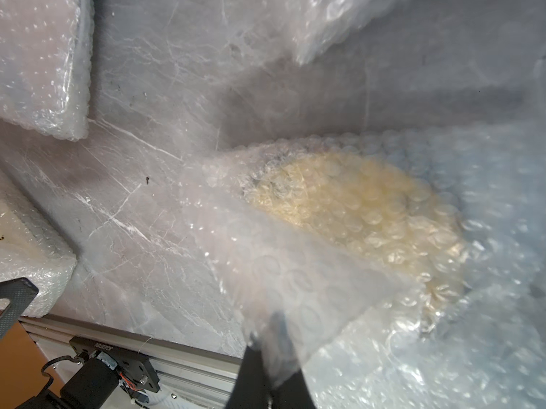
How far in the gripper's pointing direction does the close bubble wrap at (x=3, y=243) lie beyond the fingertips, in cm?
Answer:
16 cm
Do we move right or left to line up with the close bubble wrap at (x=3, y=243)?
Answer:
left
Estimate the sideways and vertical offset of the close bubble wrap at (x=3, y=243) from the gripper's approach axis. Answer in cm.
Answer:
32 cm left / 10 cm down
